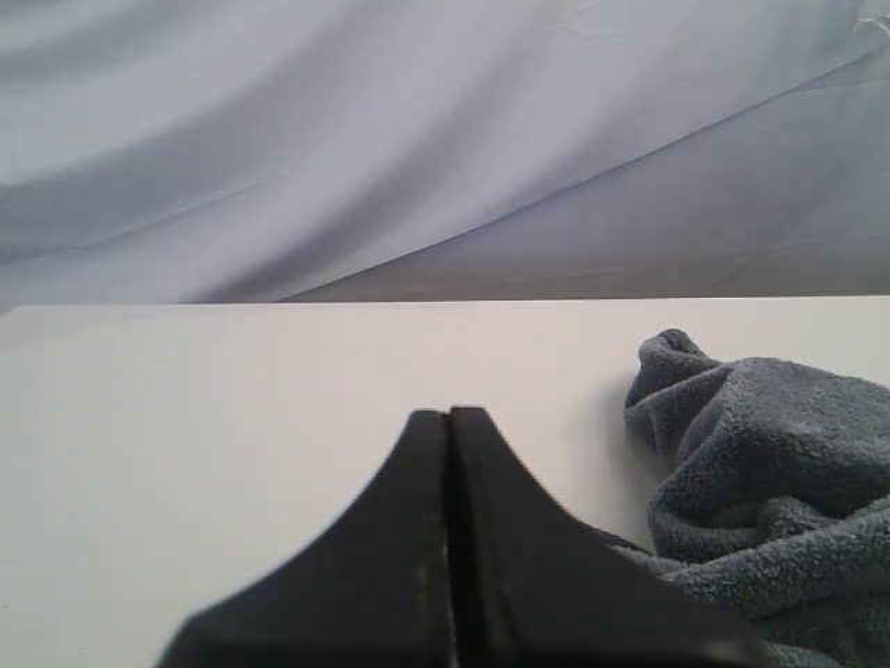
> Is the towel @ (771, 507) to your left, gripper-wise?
No.
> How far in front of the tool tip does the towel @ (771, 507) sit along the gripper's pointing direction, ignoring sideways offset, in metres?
0.152 m.
